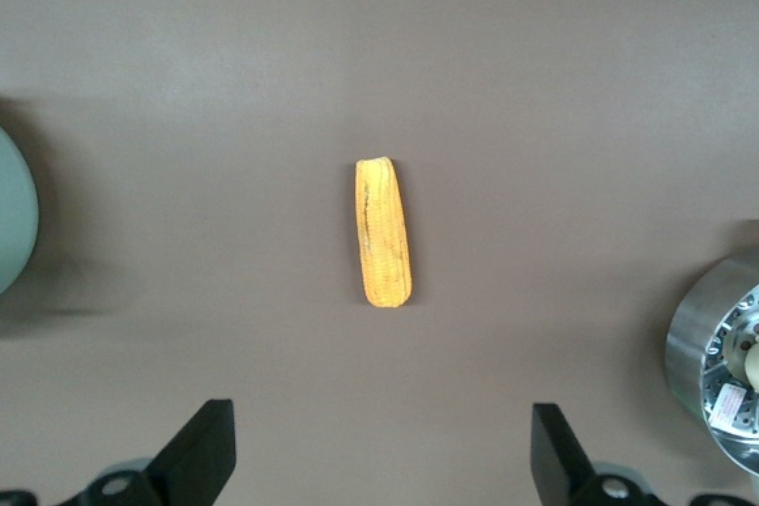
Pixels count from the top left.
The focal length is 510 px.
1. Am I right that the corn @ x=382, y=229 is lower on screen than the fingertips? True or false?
false
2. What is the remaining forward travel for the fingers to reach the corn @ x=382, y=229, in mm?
349
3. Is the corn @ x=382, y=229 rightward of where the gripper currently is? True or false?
false
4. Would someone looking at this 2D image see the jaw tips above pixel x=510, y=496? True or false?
true
